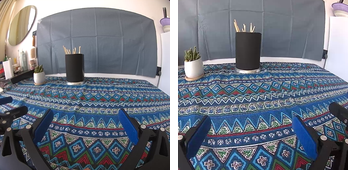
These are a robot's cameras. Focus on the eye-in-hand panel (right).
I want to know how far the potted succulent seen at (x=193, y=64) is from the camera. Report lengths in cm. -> 30.6 centimeters, roughly.
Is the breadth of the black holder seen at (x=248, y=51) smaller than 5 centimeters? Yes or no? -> no
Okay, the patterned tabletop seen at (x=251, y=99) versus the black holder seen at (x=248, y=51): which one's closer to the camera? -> It looks like the patterned tabletop is nearer.
